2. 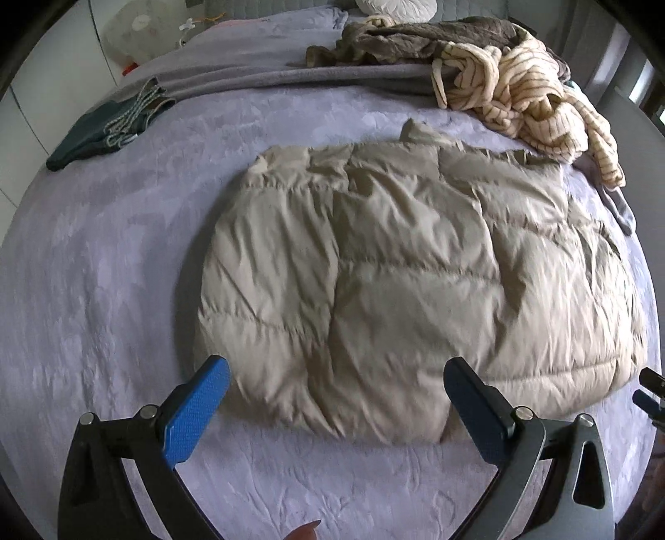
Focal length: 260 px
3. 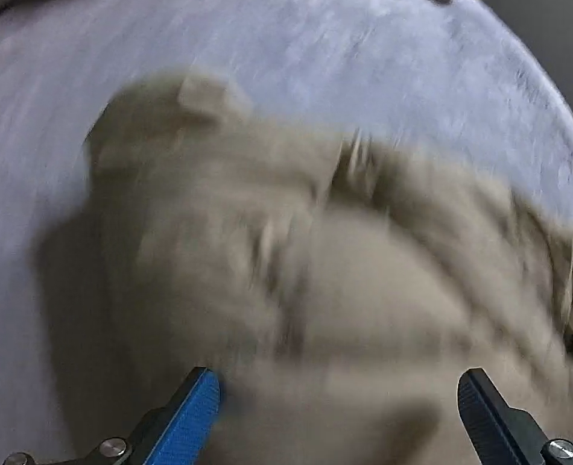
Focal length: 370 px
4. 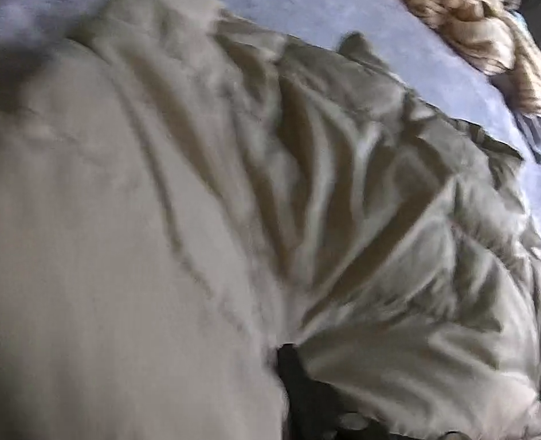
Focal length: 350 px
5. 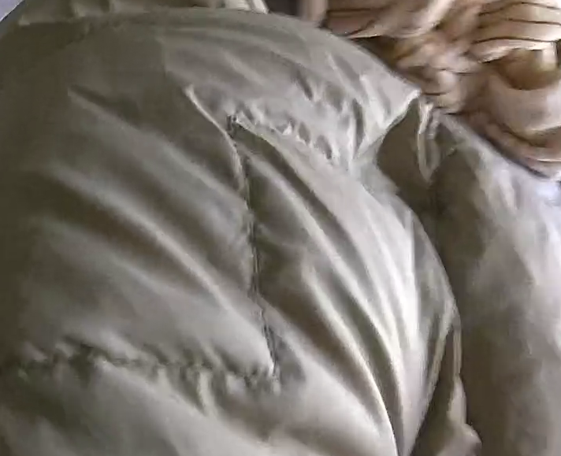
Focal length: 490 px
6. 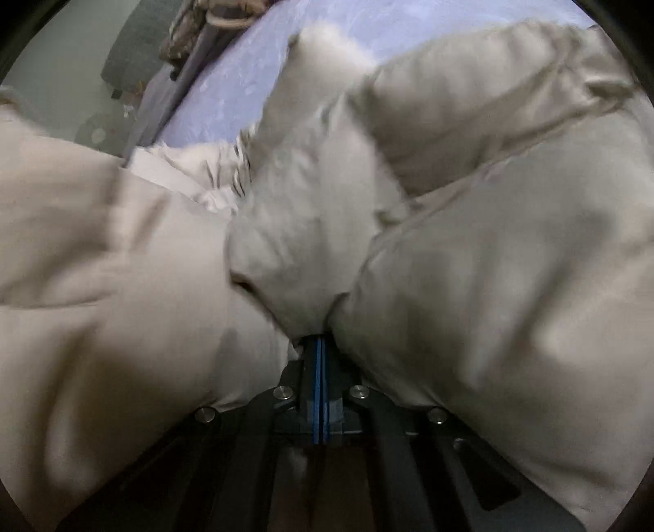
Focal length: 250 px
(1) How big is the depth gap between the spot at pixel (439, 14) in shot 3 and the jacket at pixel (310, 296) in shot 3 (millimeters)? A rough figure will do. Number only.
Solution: 309
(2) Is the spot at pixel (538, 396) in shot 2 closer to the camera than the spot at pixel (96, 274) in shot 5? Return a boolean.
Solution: False
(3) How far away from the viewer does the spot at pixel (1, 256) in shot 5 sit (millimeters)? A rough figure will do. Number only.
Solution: 66
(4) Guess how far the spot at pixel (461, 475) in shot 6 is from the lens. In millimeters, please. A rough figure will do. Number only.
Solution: 36
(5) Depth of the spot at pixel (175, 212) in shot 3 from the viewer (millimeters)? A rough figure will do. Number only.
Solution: 145
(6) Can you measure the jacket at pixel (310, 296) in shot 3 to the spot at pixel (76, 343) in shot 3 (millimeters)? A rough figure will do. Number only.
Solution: 178
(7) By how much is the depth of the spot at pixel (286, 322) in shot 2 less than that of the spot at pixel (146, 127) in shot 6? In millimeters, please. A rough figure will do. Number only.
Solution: 378
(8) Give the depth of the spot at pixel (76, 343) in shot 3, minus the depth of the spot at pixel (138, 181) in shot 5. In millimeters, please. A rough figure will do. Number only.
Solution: 137
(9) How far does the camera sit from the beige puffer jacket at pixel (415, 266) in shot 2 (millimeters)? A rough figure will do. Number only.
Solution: 163
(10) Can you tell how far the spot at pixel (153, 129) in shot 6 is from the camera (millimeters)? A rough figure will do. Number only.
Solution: 502
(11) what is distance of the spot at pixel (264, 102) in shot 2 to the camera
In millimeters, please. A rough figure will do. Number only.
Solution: 354
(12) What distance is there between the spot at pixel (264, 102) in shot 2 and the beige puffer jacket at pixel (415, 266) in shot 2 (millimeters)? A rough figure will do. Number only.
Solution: 398
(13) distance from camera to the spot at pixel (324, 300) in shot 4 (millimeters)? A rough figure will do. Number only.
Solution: 134
